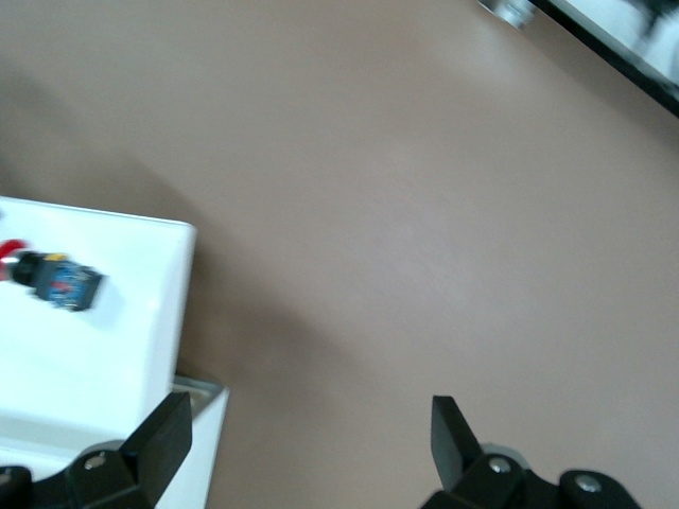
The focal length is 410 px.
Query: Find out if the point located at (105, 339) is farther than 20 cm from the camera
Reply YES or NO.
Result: YES.
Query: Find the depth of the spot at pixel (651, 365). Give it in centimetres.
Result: 48.9 cm.
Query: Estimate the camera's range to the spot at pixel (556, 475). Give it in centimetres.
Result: 49.0 cm.
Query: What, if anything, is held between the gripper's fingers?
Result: Nothing is held between the fingers, which are spread apart.
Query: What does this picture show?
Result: Two black gripper fingers reach in from the bottom over a plain brownish surface, with a white box-like object on the left that has a small dark device with a blue part on or in it.
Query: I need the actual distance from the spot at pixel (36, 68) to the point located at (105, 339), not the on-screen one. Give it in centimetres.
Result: 38.7 cm.
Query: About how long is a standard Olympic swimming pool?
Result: An Olympic swimming pool is 50 metres long.
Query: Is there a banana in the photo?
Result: No, there isn't one.
